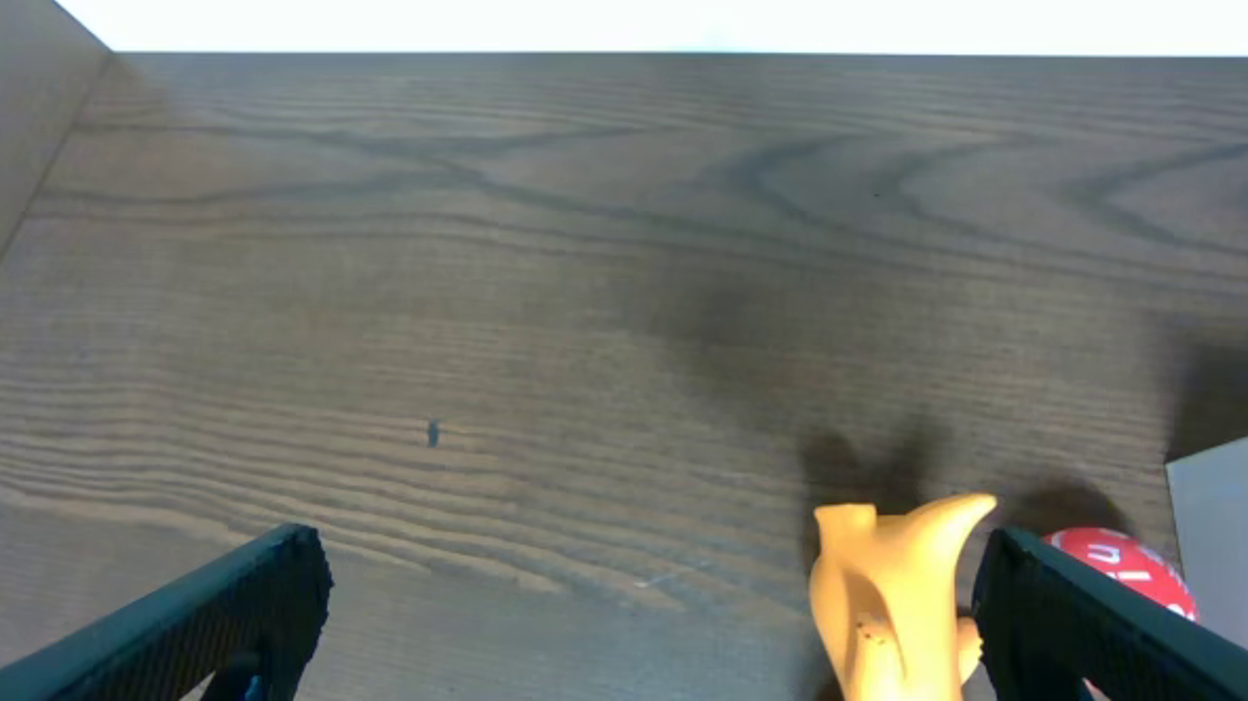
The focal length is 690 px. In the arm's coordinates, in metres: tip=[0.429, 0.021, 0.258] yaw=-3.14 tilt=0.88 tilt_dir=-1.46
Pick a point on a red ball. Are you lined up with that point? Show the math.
Red ball: pixel (1101, 545)
Where the gripper would land if lowered straight down: (701, 609)
Offset right in the image ≈ 0.164 m
Offset up in the image ≈ 0.023 m
Image right, in the arm's axes = (cos(yaw), sin(yaw)) = (cos(-3.14), sin(-3.14)) = (-1.000, -0.002)
Image up, in the arm's axes = (-sin(yaw), cos(yaw)) = (0.002, -1.000)
Move = offset right × image right + offset up × image up = 0.164 × (-1.000, -0.002) + 0.023 × (0.002, -1.000) = (-0.164, -0.023) m
Target = tip + move = (0.429, 0.021) + (-0.164, -0.023) = (0.265, -0.002) m
Distance to move = √((-0.164)² + (-0.023)²) = 0.166 m
Lined up (within 0.02 m)? 0.166 ≥ 0.02, so no
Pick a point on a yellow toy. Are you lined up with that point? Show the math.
Yellow toy: pixel (902, 649)
Where the gripper would land if lowered straight down: (701, 609)
Offset right in the image ≈ 0.079 m
Offset up in the image ≈ -0.015 m
Image right, in the arm's axes = (cos(yaw), sin(yaw)) = (cos(-3.14), sin(-3.14)) = (-1.000, -0.002)
Image up, in the arm's axes = (-sin(yaw), cos(yaw)) = (0.002, -1.000)
Move = offset right × image right + offset up × image up = 0.079 × (-1.000, -0.002) + (-0.015) × (0.002, -1.000) = (-0.079, 0.015) m
Target = tip + move = (0.429, 0.021) + (-0.079, 0.015) = (0.350, 0.036) m
Distance to move = √((-0.079)² + 0.015²) = 0.080 m
Lined up (within 0.02 m)? 0.080 ≥ 0.02, so no
